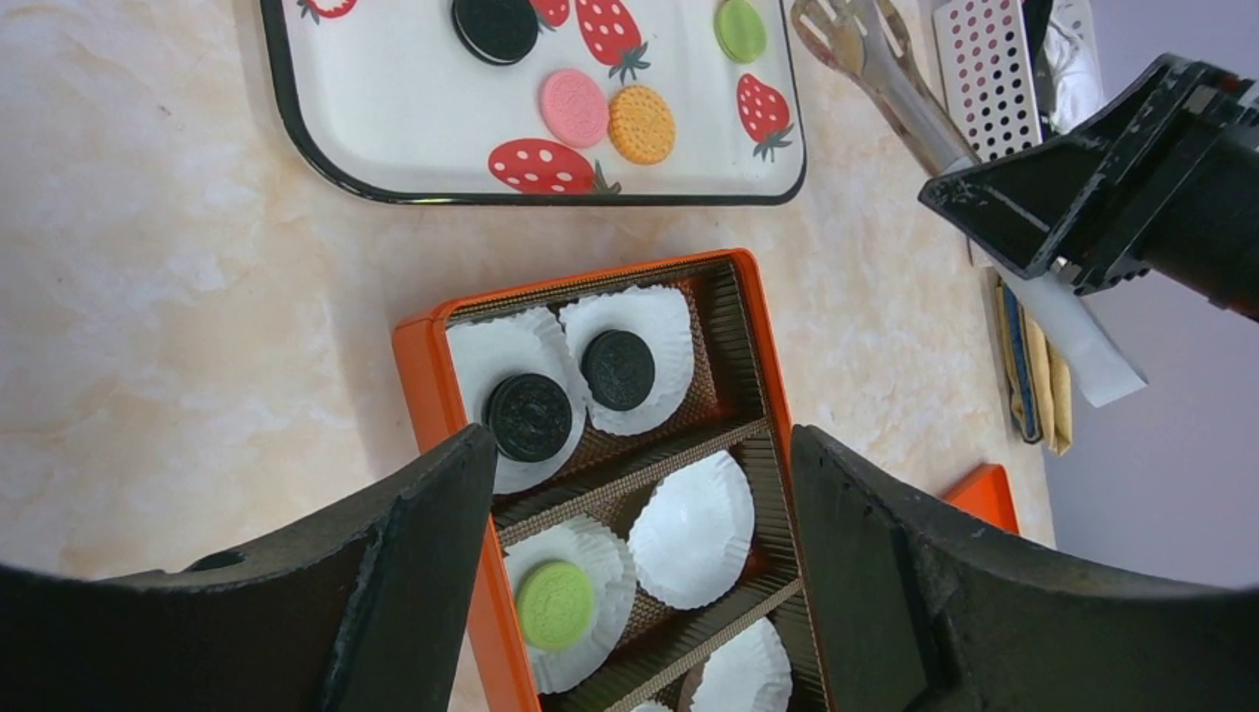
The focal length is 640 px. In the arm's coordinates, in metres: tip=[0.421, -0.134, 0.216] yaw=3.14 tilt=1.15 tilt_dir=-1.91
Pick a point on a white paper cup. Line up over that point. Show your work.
White paper cup: at (692, 525)
Going straight down, the gripper lands at: (396, 451)
Offset right in the picture: about 0.181 m
Offset up in the picture: about -0.043 m
Picture right, in the arm's axes = (cos(yaw), sin(yaw)) = (cos(3.14), sin(3.14)) = (-1.000, 0.002)
Picture up, in the arm's axes = (-sin(yaw), cos(yaw)) = (-0.002, -1.000)
Move = offset right * picture right + offset up * picture up = 0.181 * (-1.000, 0.002) + (-0.043) * (-0.002, -1.000) = (-0.181, 0.043) m
New position = tip + move = (0.421, -0.134) + (-0.181, 0.043) = (0.240, -0.091) m
Distance to move = sqrt((-0.181)^2 + 0.043^2) = 0.186 m
Lined up before moving (within 0.02 m)? 0.186 >= 0.02, so no
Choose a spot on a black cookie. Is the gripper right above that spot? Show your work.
Black cookie: at (618, 364)
Going straight down, the gripper lands at: (396, 451)
Offset right in the picture: about 0.116 m
Offset up in the picture: about 0.051 m
Picture right, in the arm's axes = (cos(yaw), sin(yaw)) = (cos(3.14), sin(3.14)) = (-1.000, 0.002)
Picture up, in the arm's axes = (-sin(yaw), cos(yaw)) = (-0.002, -1.000)
Move = offset right * picture right + offset up * picture up = 0.116 * (-1.000, 0.002) + 0.051 * (-0.002, -1.000) = (-0.116, -0.051) m
New position = tip + move = (0.421, -0.134) + (-0.116, -0.051) = (0.305, -0.185) m
Distance to move = sqrt((-0.116)^2 + (-0.051)^2) = 0.127 m
Lined up (within 0.02 m)? 0.127 >= 0.02, so no
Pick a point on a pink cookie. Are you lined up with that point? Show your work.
Pink cookie: at (575, 104)
Going straight down, the gripper lands at: (396, 451)
Offset right in the picture: about 0.084 m
Offset up in the picture: about 0.202 m
Picture right, in the arm's axes = (cos(yaw), sin(yaw)) = (cos(3.14), sin(3.14)) = (-1.000, 0.002)
Picture up, in the arm's axes = (-sin(yaw), cos(yaw)) = (-0.002, -1.000)
Move = offset right * picture right + offset up * picture up = 0.084 * (-1.000, 0.002) + 0.202 * (-0.002, -1.000) = (-0.084, -0.202) m
New position = tip + move = (0.421, -0.134) + (-0.084, -0.202) = (0.337, -0.336) m
Distance to move = sqrt((-0.084)^2 + (-0.202)^2) = 0.219 m
Lined up (within 0.02 m)? 0.219 >= 0.02, so no
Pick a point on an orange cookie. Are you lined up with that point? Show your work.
Orange cookie: at (640, 126)
Going straight down, the gripper lands at: (396, 451)
Offset right in the picture: about 0.129 m
Offset up in the picture: about 0.201 m
Picture right, in the arm's axes = (cos(yaw), sin(yaw)) = (cos(3.14), sin(3.14)) = (-1.000, 0.002)
Picture up, in the arm's axes = (-sin(yaw), cos(yaw)) = (-0.002, -1.000)
Move = offset right * picture right + offset up * picture up = 0.129 * (-1.000, 0.002) + 0.201 * (-0.002, -1.000) = (-0.129, -0.201) m
New position = tip + move = (0.421, -0.134) + (-0.129, -0.201) = (0.292, -0.335) m
Distance to move = sqrt((-0.129)^2 + (-0.201)^2) = 0.239 m
Lined up (within 0.02 m)? 0.239 >= 0.02, so no
